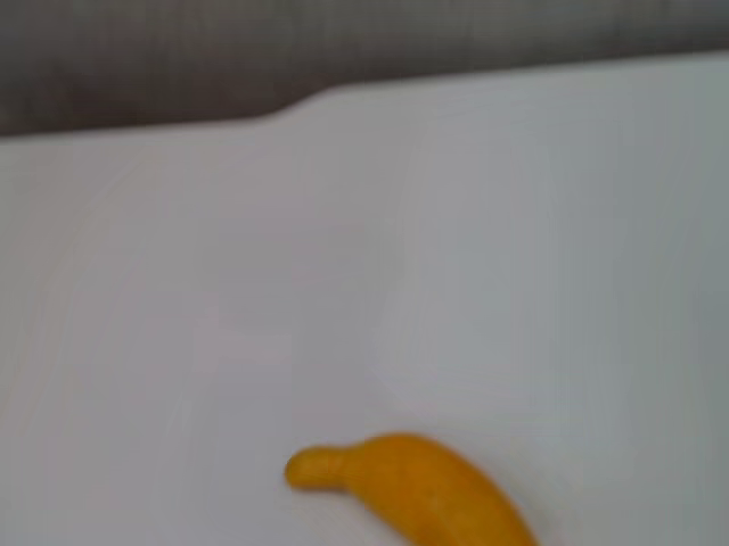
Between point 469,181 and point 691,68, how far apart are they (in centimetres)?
14.0

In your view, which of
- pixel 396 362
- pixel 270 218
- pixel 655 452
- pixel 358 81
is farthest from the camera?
pixel 358 81

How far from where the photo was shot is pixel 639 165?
36.6 centimetres

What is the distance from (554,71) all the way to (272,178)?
0.180 meters

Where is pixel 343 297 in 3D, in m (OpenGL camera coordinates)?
(-0.015, -0.012, -0.353)

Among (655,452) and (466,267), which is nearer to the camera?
(655,452)

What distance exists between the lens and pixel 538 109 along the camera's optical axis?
0.401 metres

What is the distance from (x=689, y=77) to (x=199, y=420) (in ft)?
1.048

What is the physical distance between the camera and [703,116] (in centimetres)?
37.4

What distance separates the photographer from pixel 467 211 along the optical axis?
37.2 centimetres

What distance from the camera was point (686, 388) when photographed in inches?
11.50

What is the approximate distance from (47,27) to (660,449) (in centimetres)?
45.7

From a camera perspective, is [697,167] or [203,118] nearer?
[697,167]

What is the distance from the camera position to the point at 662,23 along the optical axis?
0.410 meters

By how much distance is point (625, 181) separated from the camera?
36.2cm

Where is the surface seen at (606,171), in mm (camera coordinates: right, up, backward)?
(124, 55, -368)

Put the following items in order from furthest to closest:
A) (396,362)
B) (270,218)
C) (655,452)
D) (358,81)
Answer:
(358,81)
(270,218)
(396,362)
(655,452)

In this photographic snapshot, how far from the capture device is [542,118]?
39.7 cm

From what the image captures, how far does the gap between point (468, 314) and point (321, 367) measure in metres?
0.075

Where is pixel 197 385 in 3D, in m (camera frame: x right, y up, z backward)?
(-0.085, -0.054, -0.336)

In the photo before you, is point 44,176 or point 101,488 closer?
point 101,488

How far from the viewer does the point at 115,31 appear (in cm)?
47.1

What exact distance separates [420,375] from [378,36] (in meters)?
0.240
